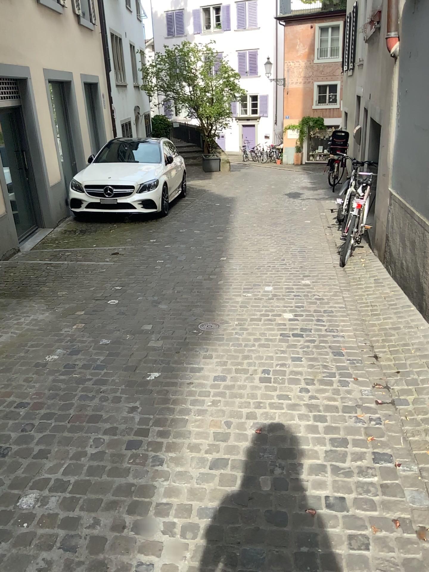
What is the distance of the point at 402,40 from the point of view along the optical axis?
14.0ft

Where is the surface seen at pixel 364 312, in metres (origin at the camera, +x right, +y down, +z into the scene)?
(1.26, 0.28, 3.98)

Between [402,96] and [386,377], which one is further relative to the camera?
[402,96]

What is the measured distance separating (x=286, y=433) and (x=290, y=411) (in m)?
0.21

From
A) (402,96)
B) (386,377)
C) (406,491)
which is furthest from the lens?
(402,96)

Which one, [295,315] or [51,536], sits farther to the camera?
[295,315]

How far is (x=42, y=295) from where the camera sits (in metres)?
4.72

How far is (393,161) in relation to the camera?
4.70 metres

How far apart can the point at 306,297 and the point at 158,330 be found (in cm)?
146

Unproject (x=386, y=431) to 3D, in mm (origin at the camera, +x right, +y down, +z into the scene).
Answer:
(904, 792, 2486)

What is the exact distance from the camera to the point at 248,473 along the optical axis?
2.22 m

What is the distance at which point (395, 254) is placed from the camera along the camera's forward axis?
180 inches

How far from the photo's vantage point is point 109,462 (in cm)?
231

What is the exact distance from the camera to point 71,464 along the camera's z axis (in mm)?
2301

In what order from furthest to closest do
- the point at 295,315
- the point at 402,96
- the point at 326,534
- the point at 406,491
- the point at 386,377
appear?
the point at 402,96 → the point at 295,315 → the point at 386,377 → the point at 406,491 → the point at 326,534

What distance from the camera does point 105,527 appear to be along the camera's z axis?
194cm

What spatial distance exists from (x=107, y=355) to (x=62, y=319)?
2.93 feet

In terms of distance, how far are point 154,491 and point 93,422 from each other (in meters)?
0.66

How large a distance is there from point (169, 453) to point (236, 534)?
58 centimetres

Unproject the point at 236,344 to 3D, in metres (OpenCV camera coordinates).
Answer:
(0.17, 0.48, 3.55)

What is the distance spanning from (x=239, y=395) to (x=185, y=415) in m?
0.37

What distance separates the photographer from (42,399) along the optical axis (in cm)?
287

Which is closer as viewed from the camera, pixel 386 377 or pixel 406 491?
pixel 406 491
